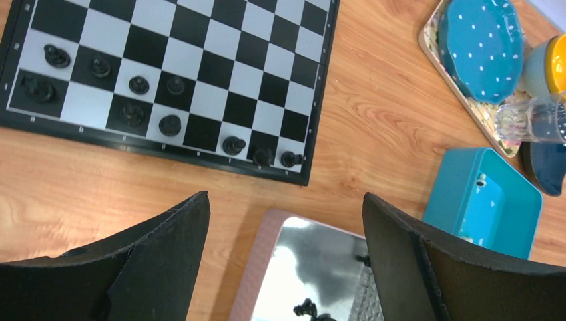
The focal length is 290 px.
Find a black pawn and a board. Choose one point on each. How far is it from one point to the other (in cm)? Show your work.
Black pawn: at (169, 123), depth ≈ 25.5 cm
Board: at (240, 50), depth ≈ 29.3 cm
Gap in the image plane ≈ 9.7 cm
Depth gap = 29.3 - 25.5 = 3.8 cm
Total distance = √(gap in the image plane² + depth gap²) = √(9.7² + 3.8²) = 10.4 cm
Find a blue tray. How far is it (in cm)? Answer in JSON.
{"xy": [484, 206], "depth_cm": 49.4}
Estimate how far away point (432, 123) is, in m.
0.442
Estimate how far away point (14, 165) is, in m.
0.228
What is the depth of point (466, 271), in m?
0.063
